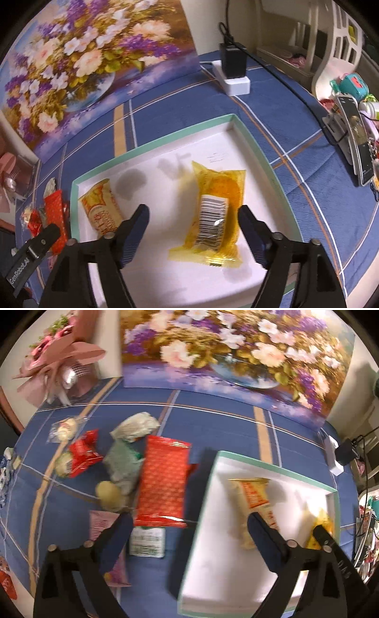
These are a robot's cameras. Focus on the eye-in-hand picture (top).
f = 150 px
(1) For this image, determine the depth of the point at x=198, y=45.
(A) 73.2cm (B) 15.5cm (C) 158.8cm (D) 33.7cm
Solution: D
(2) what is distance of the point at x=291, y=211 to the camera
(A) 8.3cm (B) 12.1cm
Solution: B
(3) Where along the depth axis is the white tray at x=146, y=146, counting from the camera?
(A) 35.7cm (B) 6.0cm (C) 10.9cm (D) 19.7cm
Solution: D
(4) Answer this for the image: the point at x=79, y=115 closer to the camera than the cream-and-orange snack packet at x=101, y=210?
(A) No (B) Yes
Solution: A
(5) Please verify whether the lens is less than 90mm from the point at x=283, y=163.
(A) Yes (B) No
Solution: B
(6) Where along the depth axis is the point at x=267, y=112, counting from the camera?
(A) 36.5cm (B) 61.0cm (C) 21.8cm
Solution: C
